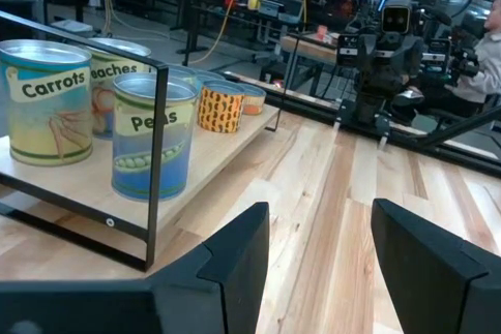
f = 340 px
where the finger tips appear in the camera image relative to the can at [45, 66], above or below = below
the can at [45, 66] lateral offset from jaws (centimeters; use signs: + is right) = -21.2
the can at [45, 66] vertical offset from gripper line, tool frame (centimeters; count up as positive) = 3.2
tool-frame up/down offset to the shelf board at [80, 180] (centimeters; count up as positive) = -6.9
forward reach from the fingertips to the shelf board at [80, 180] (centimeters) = 18.2
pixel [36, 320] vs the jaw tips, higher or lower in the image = lower
